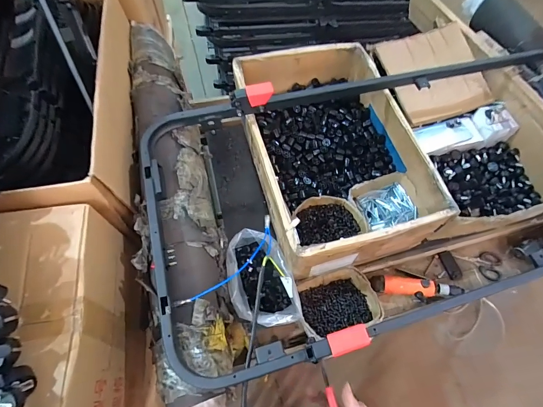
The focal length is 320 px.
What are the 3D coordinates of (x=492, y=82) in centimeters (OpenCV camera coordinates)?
(60.9, -33.3, 81.8)

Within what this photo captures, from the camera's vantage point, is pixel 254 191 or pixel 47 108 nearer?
pixel 47 108

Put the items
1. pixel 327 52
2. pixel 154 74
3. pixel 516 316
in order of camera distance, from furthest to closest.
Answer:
1. pixel 516 316
2. pixel 327 52
3. pixel 154 74

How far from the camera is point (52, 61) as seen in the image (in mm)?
578

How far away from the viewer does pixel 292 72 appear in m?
0.831

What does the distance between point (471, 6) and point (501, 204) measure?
0.731 m

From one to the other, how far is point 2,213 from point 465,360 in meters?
1.603

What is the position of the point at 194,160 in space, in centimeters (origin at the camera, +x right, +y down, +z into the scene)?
(-14.9, -8.5, 64.1)

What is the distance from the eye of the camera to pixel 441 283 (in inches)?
27.98

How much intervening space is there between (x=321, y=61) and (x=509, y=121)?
20.66 inches

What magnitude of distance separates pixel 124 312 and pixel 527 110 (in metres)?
1.032

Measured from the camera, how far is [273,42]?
143.5 centimetres

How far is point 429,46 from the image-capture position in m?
0.858

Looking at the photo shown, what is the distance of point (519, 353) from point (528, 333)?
0.095 meters

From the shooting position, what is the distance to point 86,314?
0.456 m

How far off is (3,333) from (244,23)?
4.433 ft

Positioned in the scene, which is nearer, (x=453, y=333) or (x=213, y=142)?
(x=213, y=142)

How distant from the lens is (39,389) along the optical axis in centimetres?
40.8

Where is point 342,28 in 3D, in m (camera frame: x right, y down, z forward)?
(0.314, -0.766, 1.359)

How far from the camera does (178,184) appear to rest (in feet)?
1.942

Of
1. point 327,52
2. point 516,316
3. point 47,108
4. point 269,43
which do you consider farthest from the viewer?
point 269,43

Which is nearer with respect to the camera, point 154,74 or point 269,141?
point 154,74

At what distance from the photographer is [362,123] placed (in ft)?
2.733
